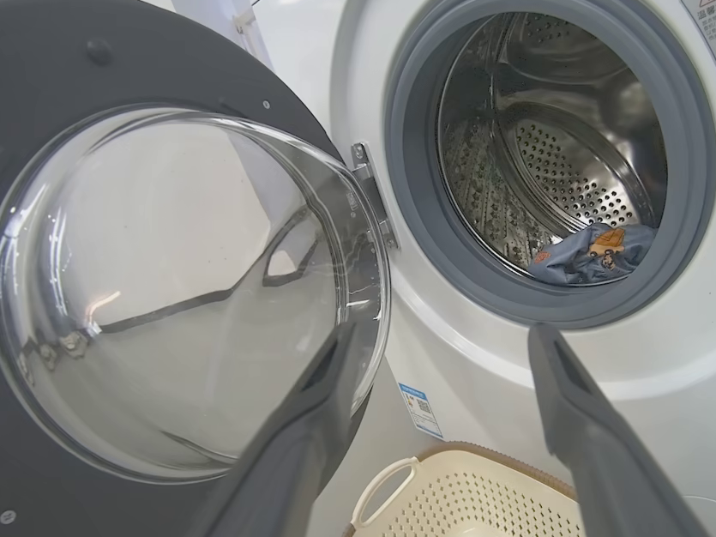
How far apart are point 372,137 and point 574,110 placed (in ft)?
1.053

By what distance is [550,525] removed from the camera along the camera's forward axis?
0.435 metres

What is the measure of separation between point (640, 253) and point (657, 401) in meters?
0.148

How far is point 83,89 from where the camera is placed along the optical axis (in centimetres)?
26.9

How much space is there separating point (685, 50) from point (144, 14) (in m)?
0.351

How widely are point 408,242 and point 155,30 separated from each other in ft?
1.031

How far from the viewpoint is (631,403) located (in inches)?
13.91

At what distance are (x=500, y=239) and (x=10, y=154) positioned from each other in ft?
1.529

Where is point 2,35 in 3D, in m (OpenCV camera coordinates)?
(-0.185, -0.122, 0.240)

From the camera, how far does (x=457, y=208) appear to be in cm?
50.7

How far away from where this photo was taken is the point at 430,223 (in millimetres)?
482

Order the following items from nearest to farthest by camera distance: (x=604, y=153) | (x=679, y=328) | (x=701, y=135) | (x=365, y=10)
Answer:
(x=701, y=135), (x=679, y=328), (x=365, y=10), (x=604, y=153)

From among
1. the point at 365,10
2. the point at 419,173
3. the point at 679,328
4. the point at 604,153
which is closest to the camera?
the point at 679,328

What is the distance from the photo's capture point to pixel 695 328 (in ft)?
0.966

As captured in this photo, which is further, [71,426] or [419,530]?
[419,530]

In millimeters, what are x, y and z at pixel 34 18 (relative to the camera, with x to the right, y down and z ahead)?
(-177, -138, 251)

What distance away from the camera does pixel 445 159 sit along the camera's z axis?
0.495 m

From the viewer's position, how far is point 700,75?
0.730 feet

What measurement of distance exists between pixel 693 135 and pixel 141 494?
42.1 cm

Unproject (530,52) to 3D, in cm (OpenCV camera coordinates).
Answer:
(23.9, -30.2, 54.7)

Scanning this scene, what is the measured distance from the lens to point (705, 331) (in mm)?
288

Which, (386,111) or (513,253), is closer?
(386,111)

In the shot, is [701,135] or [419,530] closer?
[701,135]
